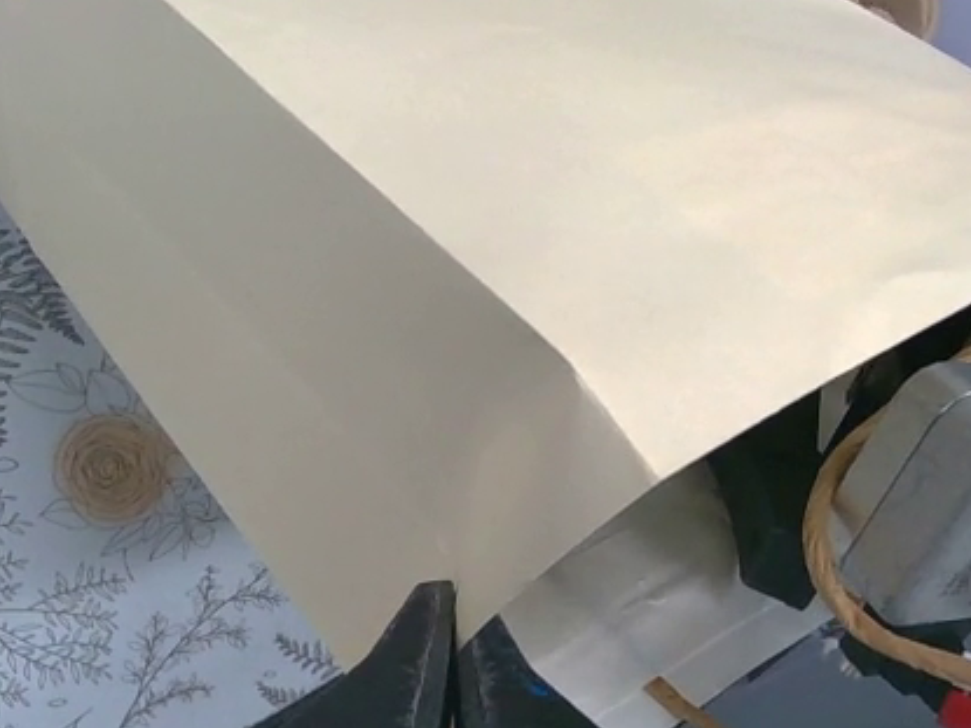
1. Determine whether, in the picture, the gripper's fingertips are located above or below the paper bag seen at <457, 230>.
below
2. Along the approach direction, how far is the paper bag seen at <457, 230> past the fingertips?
2.0 cm
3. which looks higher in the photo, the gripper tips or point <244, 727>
the gripper tips
